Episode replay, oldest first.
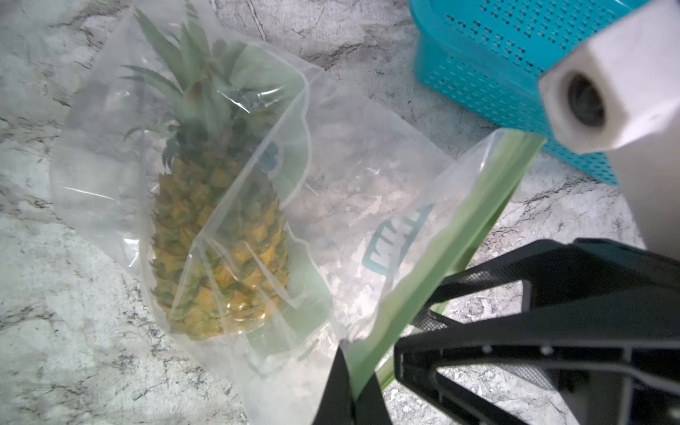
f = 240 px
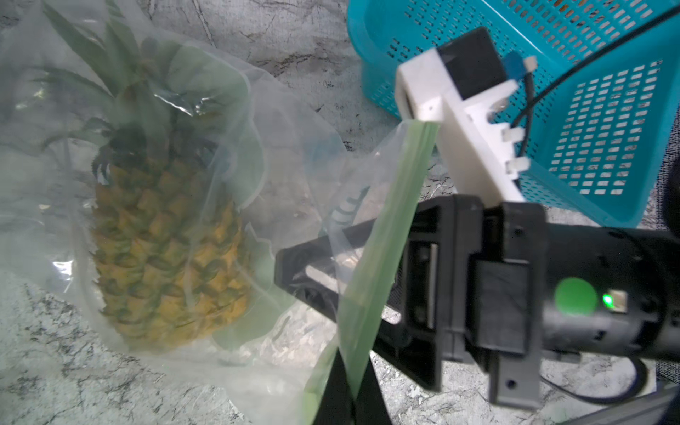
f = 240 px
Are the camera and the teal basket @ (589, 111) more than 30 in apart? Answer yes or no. no
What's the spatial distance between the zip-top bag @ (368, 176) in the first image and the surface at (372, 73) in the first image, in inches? 4.2
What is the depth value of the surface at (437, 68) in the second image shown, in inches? 4.5
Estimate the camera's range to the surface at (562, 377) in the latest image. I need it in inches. 14.3
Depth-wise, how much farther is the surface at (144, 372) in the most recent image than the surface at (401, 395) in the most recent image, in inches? 6.4
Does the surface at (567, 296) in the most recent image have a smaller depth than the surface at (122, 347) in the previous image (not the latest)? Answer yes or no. yes
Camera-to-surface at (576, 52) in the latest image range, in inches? 12.6
